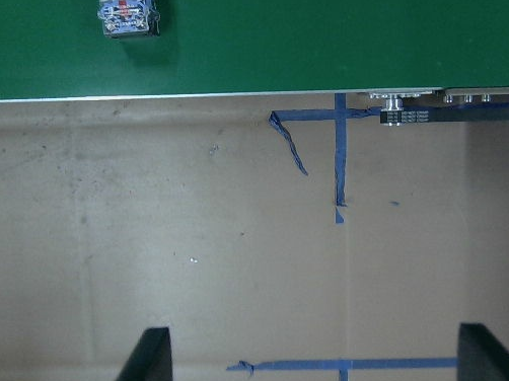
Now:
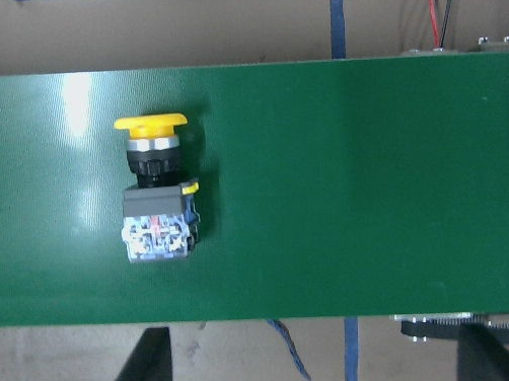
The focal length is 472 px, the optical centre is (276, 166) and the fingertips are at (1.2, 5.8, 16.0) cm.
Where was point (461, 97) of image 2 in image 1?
out of view
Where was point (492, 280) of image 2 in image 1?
[433, 58]
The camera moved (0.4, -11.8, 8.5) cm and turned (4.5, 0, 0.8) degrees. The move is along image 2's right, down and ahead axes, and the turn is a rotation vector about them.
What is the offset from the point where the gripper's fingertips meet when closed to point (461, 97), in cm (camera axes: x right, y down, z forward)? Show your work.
Match in image 1: out of view, so can't triangulate
Depth by eye: about 27.3 cm
Right of the camera = (x - centre x) * depth / focal length = (461 - 276) * 27.3 / 472 = 10.7 cm
Down from the camera = (y - centre y) * depth / focal length = (97 - 166) * 27.3 / 472 = -4.0 cm
From the fingertips = (right, down, depth) - fingertips = (10.7, -4.0, 27.3) - (1.2, 5.8, 16.0) = (9.5, -9.8, 11.3) cm
Would the fingertips close on that exact spot? no
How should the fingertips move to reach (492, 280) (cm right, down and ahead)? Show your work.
Match in image 1: (433, 58)
Lens distortion: small
With the camera's turn undone = (433, 58) rotated by (-4.5, 0, -0.8) degrees = (429, 94)
Parallax in y = 94 - 280 = -186 px
Pixels from centre = 94 - 166 = -72 px
Depth = (focal length * move down - pixels from centre * move ahead) / parallax = (472 * (-11.8) - (-72) * 8.5) / (-186) = (-5569.6 - (-612)) / (-186) = -4957.6 / (-186) = 26.7 cm
Right of the camera = (x - centre x) * depth / focal length = (492 - 276) * 26.7 / 472 = 12.2 cm
Down from the camera = (y - centre y) * depth / focal length = (280 - 166) * 26.7 / 472 = 6.4 cm
From the fingertips = (right, down, depth) - fingertips = (12.2, 6.4, 26.7) - (1.2, 5.8, 16.0) = (11.0, 0.6, 10.7) cm
Would the fingertips close on that exact spot? no
